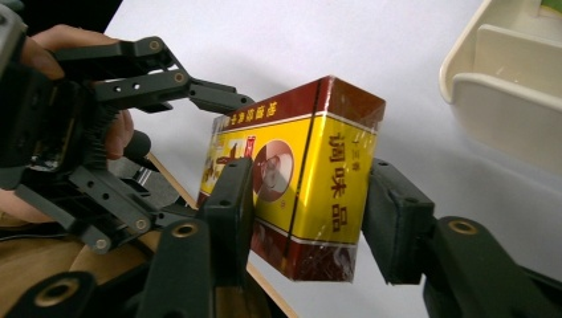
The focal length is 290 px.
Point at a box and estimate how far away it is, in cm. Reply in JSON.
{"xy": [305, 131], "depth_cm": 9.7}
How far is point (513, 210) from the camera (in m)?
0.16
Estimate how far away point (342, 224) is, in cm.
8.6
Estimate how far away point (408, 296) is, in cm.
17.2
